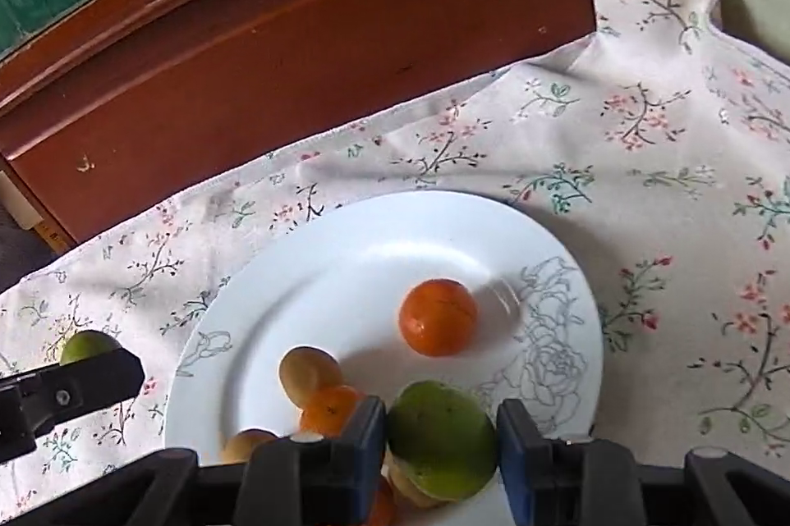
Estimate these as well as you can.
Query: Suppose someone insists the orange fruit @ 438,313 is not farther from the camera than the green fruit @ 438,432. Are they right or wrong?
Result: wrong
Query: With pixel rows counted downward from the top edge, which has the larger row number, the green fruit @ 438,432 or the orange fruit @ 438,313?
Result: the green fruit
